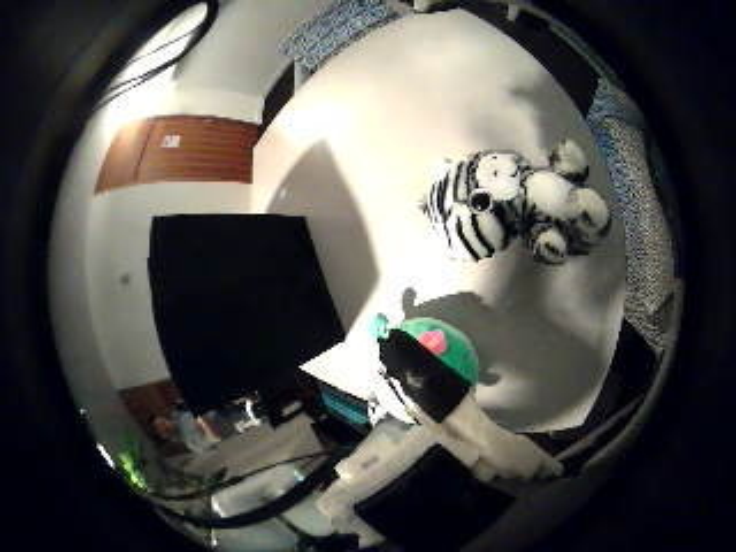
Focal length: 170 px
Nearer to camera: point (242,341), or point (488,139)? Point (488,139).
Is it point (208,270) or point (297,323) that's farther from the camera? Point (297,323).
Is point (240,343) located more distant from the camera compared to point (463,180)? Yes.
